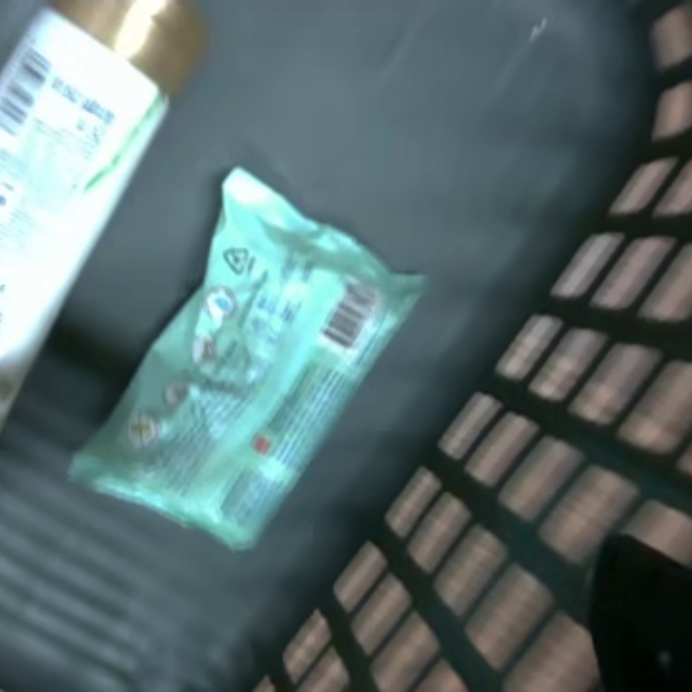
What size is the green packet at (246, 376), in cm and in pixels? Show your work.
Real span ≈ 12.7 cm
Edges: (171, 515), (329, 226)
Apparent span = √((329 - 171)² + (515 - 226)²) = 329 px
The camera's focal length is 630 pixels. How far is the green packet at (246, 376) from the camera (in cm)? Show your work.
Depth = focal length × real span / apparent span = 630 × 12.7 / 329 = 24.3 cm
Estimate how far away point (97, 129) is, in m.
0.197
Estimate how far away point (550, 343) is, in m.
0.220
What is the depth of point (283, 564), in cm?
26.6
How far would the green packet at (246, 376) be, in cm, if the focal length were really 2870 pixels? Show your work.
Depth = focal length × real span / apparent span = 2870 × 12.7 / 329 = 110.8 cm
